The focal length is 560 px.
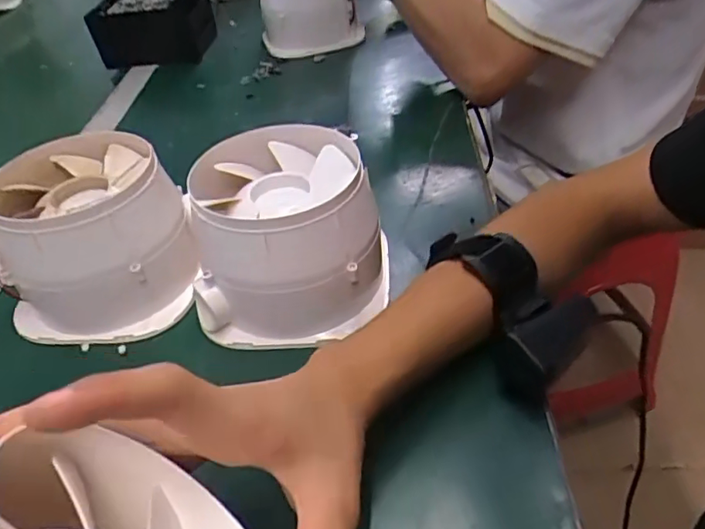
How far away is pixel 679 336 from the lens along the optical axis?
1060 millimetres

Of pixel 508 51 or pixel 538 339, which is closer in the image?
pixel 538 339

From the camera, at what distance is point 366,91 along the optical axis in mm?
644

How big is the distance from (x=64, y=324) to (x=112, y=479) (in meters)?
0.219

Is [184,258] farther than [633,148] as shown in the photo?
No

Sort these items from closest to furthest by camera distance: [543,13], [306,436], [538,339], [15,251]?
[306,436] → [538,339] → [15,251] → [543,13]

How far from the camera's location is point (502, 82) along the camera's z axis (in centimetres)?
57.3

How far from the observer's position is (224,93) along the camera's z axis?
703mm

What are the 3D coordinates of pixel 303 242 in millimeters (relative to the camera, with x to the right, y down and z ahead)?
(-29, -13, 335)

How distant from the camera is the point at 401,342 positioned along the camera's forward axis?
0.294 m

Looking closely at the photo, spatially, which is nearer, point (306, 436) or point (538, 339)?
point (306, 436)

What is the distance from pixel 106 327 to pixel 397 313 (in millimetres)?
212

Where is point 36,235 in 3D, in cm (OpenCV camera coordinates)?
(-19.5, -1.8, 34.7)

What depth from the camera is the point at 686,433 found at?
1.044m

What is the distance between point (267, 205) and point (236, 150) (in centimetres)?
5.9

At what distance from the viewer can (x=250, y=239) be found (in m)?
0.331

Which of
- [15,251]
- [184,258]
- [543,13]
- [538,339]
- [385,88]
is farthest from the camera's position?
[385,88]

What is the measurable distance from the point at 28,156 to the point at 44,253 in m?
0.102

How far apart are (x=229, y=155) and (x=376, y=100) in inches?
10.68

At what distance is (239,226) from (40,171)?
189 mm

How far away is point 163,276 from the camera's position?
0.391 meters

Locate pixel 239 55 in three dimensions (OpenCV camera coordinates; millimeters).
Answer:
(-153, -282, 756)

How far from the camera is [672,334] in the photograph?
41.78 inches
